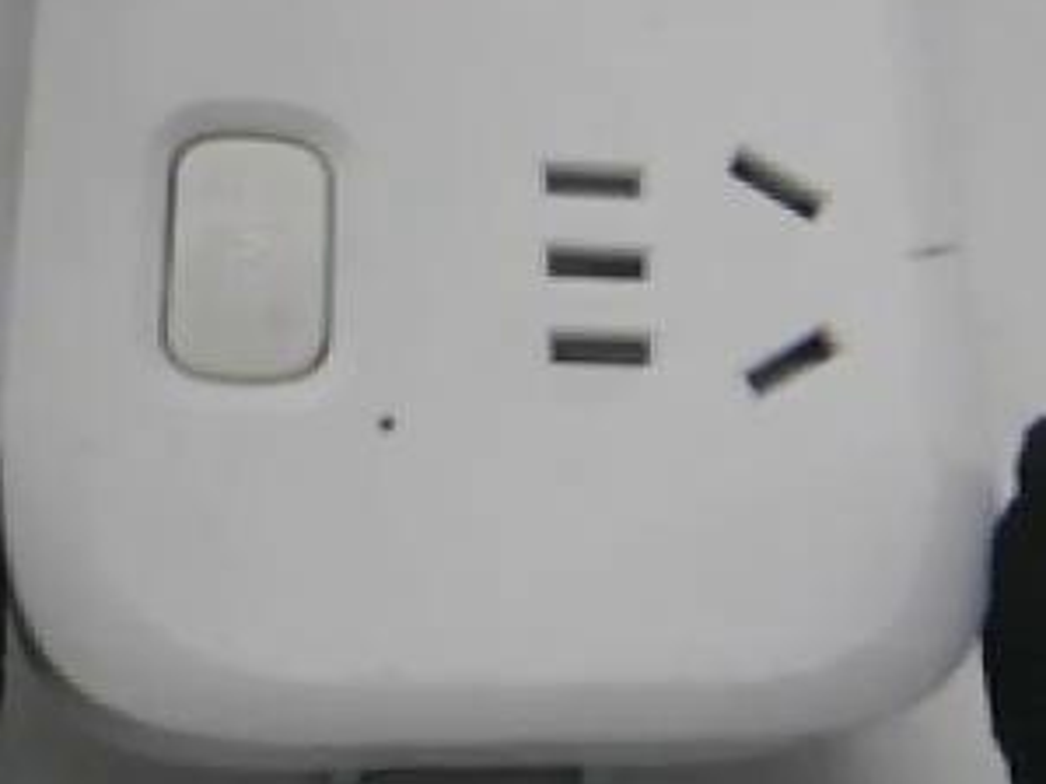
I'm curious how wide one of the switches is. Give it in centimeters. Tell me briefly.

Looks like 1.0 cm.

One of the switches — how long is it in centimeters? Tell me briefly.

Maybe 1.6 cm.

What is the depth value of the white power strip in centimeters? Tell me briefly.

It's about 11.4 cm away.

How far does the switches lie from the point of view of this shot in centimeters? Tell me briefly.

Close to 10.8 cm.

